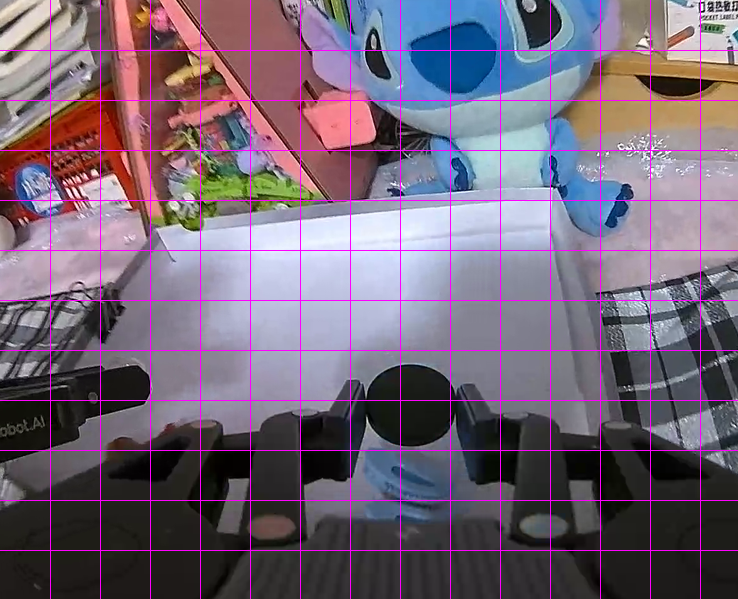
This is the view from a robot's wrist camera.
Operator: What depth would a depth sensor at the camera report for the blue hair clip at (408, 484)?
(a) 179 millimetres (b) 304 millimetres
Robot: (a)
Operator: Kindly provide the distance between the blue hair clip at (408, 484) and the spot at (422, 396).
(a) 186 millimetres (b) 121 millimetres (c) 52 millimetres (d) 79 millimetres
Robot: (c)
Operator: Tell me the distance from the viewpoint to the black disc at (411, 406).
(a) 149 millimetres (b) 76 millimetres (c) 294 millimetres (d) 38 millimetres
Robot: (a)
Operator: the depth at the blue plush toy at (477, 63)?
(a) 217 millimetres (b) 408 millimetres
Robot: (a)
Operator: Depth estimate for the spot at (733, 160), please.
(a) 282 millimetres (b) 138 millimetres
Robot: (a)
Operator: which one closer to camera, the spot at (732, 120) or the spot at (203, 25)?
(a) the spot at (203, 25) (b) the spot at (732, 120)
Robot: (a)
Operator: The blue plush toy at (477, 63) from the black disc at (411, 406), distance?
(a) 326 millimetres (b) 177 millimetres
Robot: (b)
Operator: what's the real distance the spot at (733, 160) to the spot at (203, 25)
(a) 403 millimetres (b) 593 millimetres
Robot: (a)
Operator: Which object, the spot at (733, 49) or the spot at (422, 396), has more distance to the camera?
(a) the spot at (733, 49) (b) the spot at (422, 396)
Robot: (a)
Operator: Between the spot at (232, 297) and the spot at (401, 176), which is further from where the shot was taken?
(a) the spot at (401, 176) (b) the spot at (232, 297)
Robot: (a)
